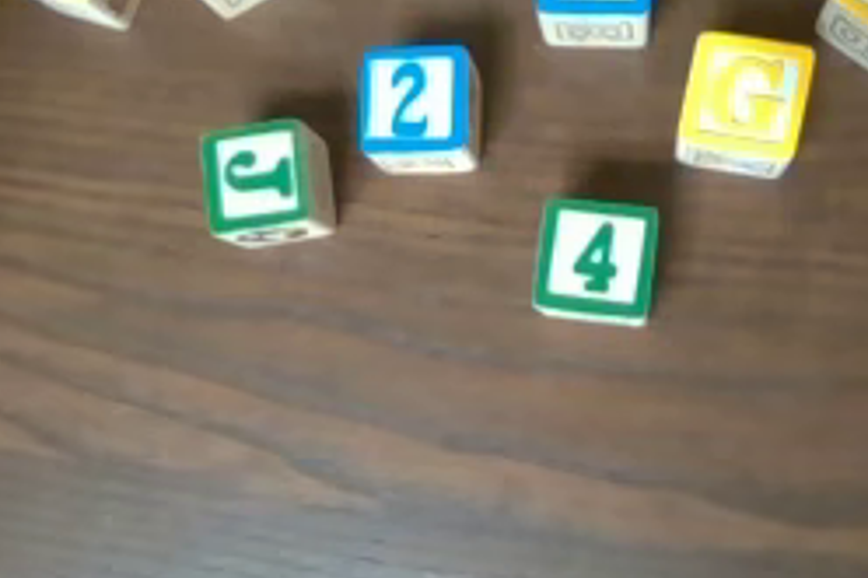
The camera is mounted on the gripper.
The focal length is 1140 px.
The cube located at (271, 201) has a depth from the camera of 0.32 m.
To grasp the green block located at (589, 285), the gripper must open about 0.03 m.
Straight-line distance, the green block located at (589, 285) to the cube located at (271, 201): 0.09 m.
